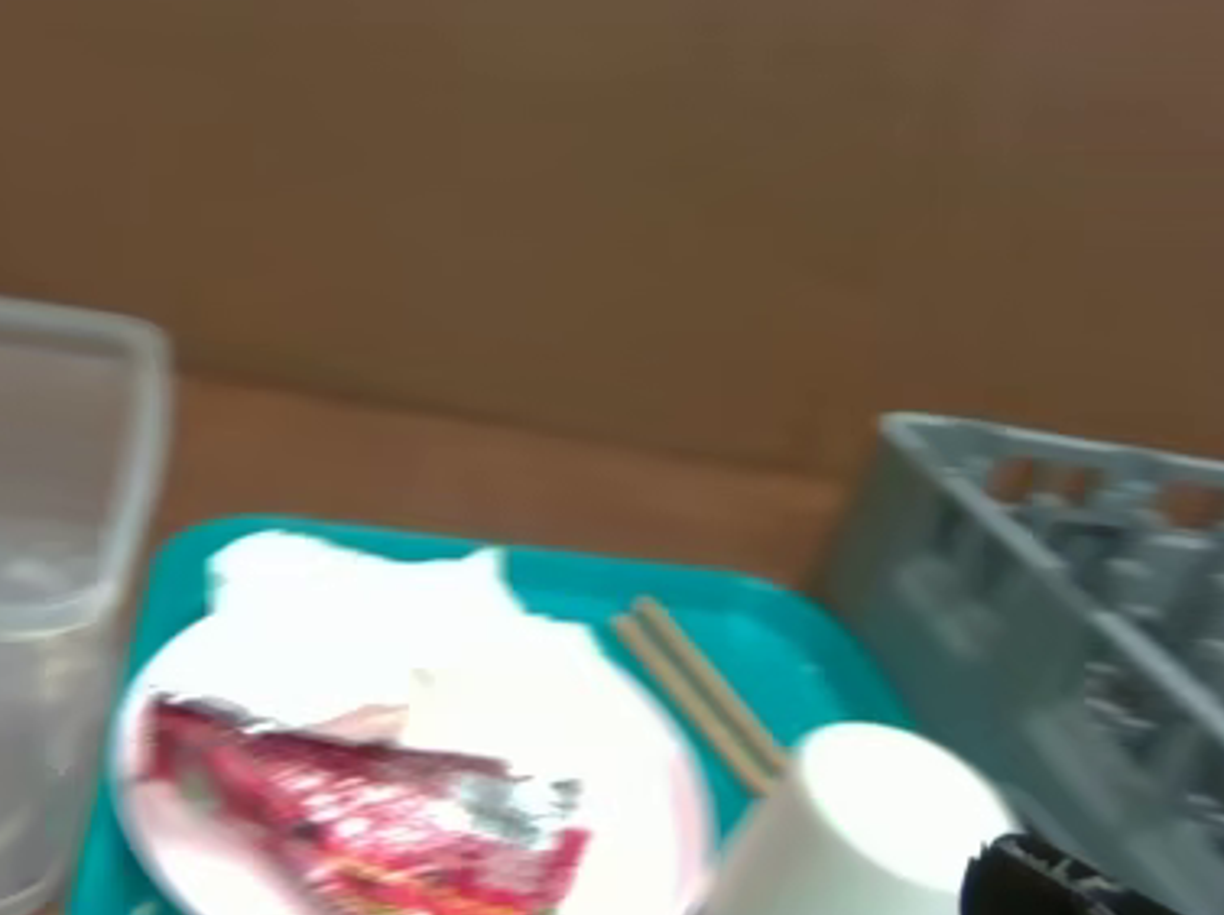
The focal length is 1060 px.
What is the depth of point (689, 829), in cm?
33.6
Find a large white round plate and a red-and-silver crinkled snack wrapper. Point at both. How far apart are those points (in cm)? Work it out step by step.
Large white round plate: at (637, 887), depth ≈ 32.3 cm
Red-and-silver crinkled snack wrapper: at (430, 841), depth ≈ 29.2 cm
Offset in the image plane ≈ 6.7 cm
Depth offset = 32.3 - 29.2 = 3.1 cm
Distance = √(offset in the image plane² + depth offset²) = √(6.7² + 3.1²) = 7.4 cm
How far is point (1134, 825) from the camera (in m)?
0.327
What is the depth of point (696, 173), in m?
0.577
